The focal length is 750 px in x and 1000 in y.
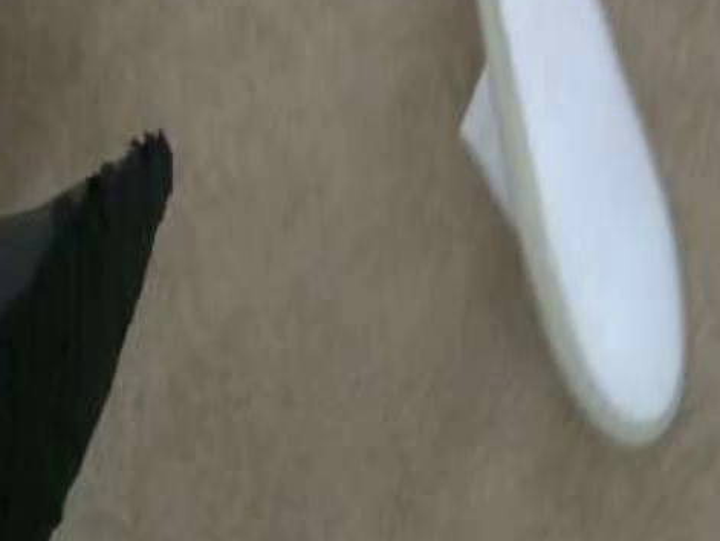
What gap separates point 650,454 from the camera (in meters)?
0.34

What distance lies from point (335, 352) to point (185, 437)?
0.07m

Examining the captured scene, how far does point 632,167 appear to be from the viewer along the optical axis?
0.33m

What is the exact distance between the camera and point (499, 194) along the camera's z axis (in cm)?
35.2

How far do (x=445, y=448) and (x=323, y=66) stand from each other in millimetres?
152

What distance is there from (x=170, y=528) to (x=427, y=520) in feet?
0.37

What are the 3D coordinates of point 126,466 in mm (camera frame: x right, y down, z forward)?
(-104, 65, 352)

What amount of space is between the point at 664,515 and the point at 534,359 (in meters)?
0.08

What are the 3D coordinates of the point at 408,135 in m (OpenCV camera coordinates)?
(0.025, -0.051, 0.367)

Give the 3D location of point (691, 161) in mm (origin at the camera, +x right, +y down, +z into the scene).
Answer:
(166, -41, 357)

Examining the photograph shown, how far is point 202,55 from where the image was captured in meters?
0.38

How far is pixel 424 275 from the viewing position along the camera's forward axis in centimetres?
35.6

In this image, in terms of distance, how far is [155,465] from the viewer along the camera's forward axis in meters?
0.35

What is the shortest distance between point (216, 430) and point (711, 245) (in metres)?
0.24

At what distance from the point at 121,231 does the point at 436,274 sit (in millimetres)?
257

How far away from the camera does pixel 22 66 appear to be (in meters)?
0.38

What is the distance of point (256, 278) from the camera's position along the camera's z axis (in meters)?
0.36

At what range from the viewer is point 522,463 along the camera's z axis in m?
0.34
